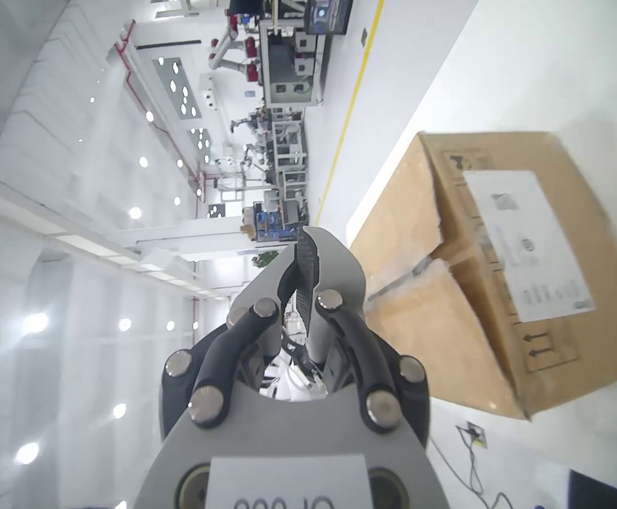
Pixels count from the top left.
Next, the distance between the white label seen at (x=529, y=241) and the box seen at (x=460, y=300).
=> approx 2.9in
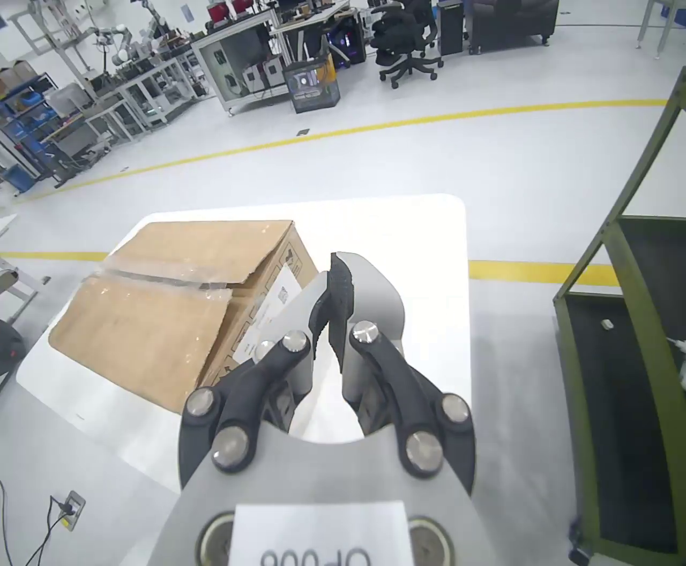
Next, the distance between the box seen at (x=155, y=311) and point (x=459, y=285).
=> approx 16.3in
